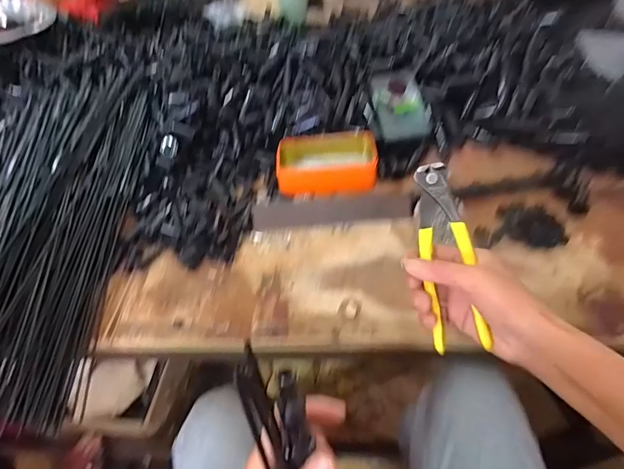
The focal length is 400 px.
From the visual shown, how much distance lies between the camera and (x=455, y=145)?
632mm

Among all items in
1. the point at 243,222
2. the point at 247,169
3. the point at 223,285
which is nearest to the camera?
the point at 223,285

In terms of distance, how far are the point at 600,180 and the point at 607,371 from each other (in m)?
0.369

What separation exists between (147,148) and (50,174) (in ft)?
0.463

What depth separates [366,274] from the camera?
50.9 cm

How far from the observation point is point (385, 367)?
117.1 centimetres

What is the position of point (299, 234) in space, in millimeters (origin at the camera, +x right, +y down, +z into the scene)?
(-18, 0, 554)

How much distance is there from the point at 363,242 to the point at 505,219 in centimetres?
18.9

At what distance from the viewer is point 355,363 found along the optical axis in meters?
1.145

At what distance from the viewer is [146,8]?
35.73 inches

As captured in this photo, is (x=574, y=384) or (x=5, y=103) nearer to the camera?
(x=574, y=384)

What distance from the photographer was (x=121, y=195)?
582mm

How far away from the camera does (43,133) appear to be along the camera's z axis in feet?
2.131

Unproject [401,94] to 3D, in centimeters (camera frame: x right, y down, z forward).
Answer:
(14.3, -22.4, 64.6)

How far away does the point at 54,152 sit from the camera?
62.4cm

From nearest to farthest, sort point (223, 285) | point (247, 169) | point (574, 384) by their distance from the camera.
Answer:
point (574, 384) < point (223, 285) < point (247, 169)

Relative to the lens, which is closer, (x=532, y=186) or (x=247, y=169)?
(x=532, y=186)

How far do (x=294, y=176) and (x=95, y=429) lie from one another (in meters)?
0.745

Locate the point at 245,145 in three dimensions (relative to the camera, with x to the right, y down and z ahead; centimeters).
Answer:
(-10.5, -14.2, 64.3)

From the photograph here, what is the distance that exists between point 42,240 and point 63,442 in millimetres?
604

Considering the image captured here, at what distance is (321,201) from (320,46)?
14.27 inches

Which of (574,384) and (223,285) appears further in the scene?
(223,285)

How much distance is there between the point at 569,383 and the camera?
0.981 ft
